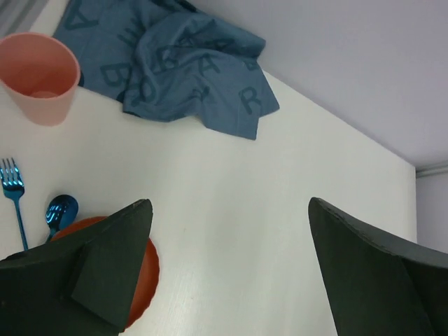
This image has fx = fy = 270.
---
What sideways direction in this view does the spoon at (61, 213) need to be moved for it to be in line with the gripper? Right
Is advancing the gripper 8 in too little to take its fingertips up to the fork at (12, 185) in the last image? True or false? False
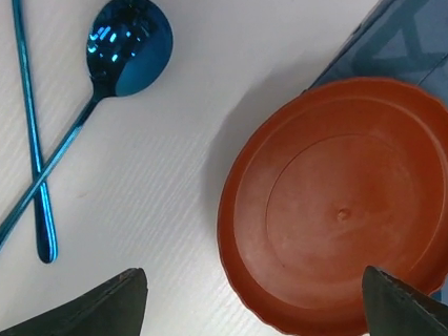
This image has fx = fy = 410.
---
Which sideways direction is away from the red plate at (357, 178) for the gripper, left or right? Left
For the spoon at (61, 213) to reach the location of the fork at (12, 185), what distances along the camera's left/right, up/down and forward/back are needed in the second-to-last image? Left by 2.6 in / up by 1.6 in / back by 0.3 in
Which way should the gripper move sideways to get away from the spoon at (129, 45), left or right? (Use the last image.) Right
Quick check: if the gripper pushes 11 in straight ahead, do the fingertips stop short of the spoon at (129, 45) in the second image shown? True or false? False
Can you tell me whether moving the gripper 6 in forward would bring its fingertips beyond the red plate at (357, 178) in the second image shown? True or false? True
